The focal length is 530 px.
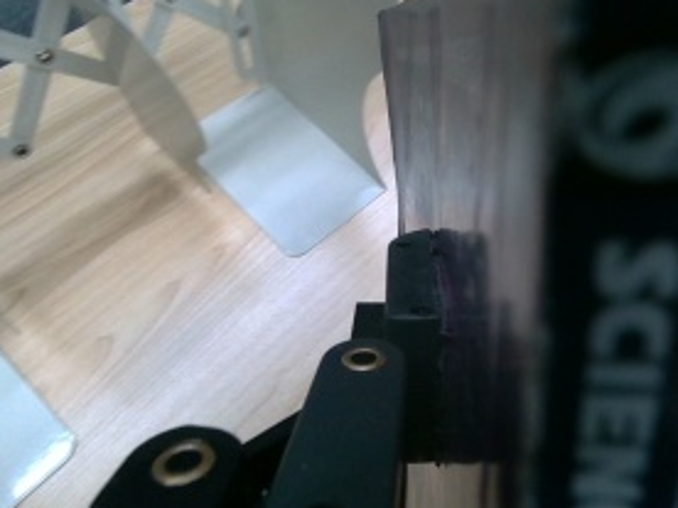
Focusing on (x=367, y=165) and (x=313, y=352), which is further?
(x=367, y=165)

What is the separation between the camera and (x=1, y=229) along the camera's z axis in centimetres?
36.6

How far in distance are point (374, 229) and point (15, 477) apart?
9.64 inches

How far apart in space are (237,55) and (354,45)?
0.119 meters

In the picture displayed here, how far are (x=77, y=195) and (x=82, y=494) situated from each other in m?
0.190

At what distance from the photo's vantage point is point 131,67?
0.916 ft

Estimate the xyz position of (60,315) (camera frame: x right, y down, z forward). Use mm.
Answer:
(-166, 37, 339)

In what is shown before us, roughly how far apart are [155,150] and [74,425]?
0.622 feet

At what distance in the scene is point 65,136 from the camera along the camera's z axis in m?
0.400

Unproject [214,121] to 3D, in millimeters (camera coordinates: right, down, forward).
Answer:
(-91, -99, 407)

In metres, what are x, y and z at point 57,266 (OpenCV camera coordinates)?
(-0.175, 0.007, 0.354)

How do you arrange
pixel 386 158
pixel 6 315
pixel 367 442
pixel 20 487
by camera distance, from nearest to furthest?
pixel 367 442
pixel 20 487
pixel 6 315
pixel 386 158

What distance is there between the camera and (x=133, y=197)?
378mm

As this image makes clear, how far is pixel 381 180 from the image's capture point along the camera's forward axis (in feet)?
1.240

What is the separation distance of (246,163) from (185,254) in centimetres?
8.0

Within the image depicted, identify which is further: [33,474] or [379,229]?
[379,229]

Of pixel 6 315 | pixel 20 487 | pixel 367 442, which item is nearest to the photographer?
pixel 367 442

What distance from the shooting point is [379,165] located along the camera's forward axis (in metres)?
0.392

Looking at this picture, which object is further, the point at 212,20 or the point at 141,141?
the point at 141,141

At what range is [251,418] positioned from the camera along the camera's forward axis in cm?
31.1

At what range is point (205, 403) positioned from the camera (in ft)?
1.035

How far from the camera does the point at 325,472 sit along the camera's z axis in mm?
57

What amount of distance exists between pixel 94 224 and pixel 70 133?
3.21 inches
